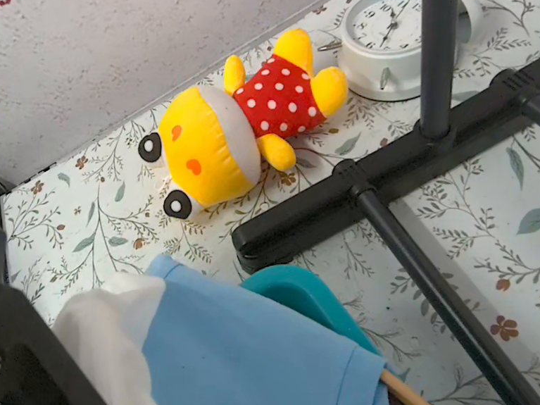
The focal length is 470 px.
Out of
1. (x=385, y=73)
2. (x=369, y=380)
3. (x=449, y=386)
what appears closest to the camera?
(x=369, y=380)

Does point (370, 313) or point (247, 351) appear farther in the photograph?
point (370, 313)

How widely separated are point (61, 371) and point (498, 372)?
0.297 m

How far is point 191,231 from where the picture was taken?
1.548 feet

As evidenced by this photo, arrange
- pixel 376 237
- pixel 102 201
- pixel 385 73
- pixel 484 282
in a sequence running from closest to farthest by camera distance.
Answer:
pixel 484 282, pixel 376 237, pixel 385 73, pixel 102 201

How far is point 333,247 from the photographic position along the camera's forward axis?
1.432 feet

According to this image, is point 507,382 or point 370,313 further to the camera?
point 370,313

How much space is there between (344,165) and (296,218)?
0.063 metres

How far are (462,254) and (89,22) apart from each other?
46.1 cm

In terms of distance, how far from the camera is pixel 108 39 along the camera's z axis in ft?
1.862

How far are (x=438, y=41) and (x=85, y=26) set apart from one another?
1.329 feet

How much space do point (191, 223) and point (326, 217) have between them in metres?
0.140

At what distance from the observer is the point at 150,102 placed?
0.660 meters

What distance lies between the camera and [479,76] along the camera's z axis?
0.500 metres

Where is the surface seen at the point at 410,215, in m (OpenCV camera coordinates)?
(0.116, 0.009, 0.436)

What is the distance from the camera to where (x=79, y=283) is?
1.544 ft

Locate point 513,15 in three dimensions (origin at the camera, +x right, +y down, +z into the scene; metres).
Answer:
(0.246, -0.184, 0.532)

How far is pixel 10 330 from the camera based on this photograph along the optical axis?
11.6 centimetres

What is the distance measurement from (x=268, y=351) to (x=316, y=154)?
0.257 metres

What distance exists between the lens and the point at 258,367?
10.40 inches

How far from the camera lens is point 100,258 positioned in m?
0.481

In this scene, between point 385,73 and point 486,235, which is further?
point 385,73

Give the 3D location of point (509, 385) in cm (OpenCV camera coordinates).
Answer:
(14.4, 10.5, 33.2)
